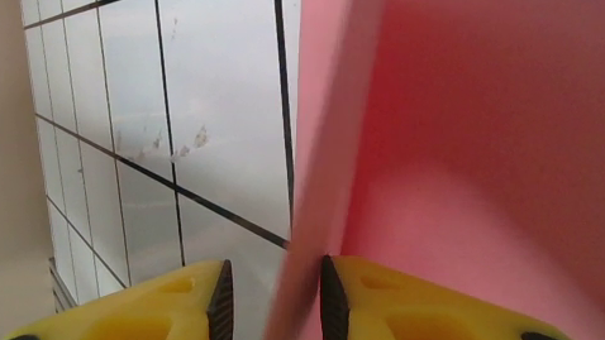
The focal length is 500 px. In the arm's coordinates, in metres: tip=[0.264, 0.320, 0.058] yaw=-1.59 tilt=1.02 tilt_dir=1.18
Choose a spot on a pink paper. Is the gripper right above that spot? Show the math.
Pink paper: at (485, 121)
Spot straight below the gripper: (431, 228)
Offset right in the picture: about 0.013 m
Offset up in the picture: about 0.027 m
Picture right, in the arm's axes = (cos(yaw), sin(yaw)) = (cos(-1.59), sin(-1.59)) = (-0.019, -1.000)
Picture up, in the arm's axes = (-sin(yaw), cos(yaw)) = (1.000, -0.019)
Move = offset right * picture right + offset up * picture up = 0.013 * (-0.019, -1.000) + 0.027 * (1.000, -0.019) = (0.027, -0.014) m
Target = tip + move = (0.264, 0.320) + (0.027, -0.014) = (0.291, 0.306) m
Distance to move = sqrt(0.027^2 + (-0.014)^2) = 0.030 m
Lined up (within 0.02 m)? 0.030 >= 0.02, so no
